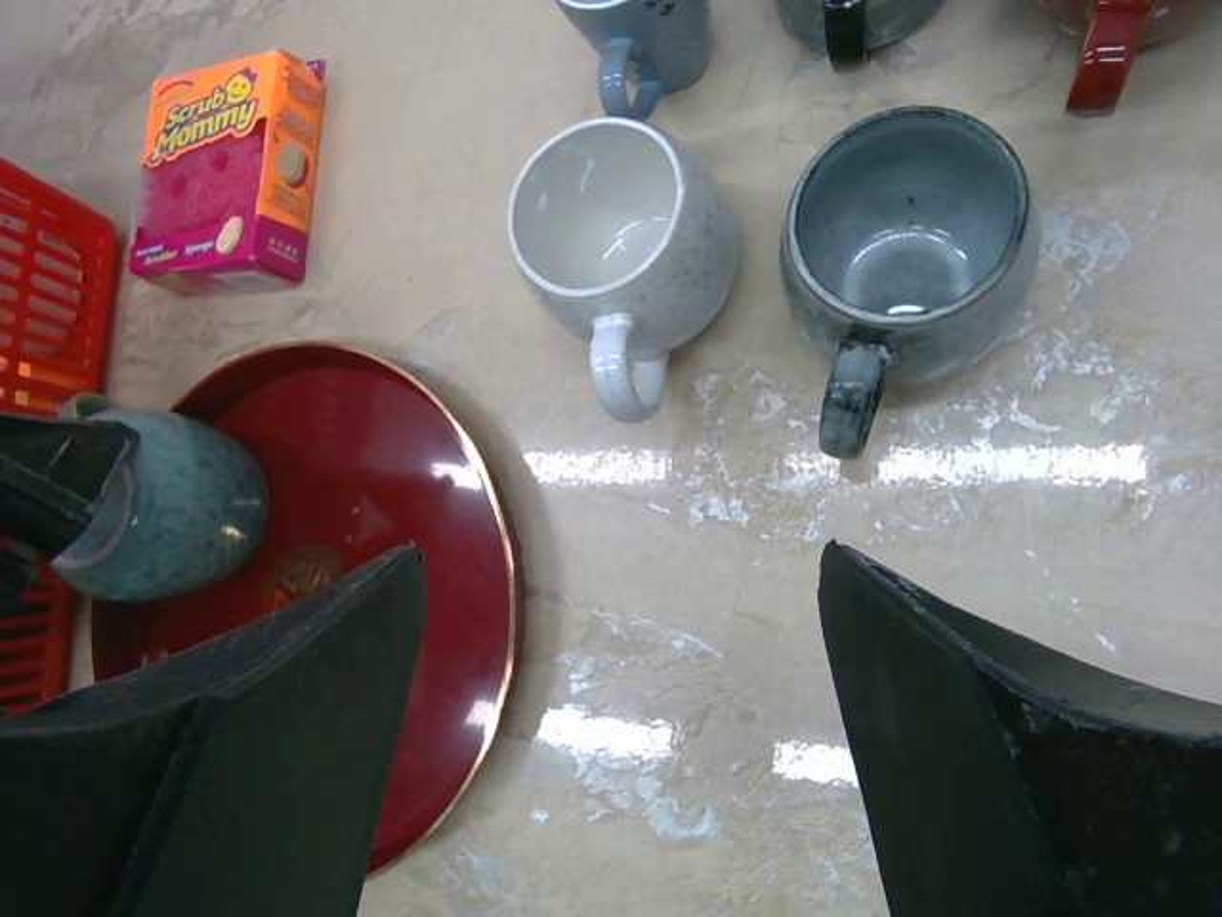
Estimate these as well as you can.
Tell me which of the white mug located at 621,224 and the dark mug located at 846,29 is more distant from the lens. It would be the white mug.
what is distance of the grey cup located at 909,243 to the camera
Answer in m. Roughly 0.331 m.
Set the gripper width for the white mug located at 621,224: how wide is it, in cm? I'd put it at 8.8 cm.
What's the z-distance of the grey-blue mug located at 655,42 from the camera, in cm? About 33.8 cm.
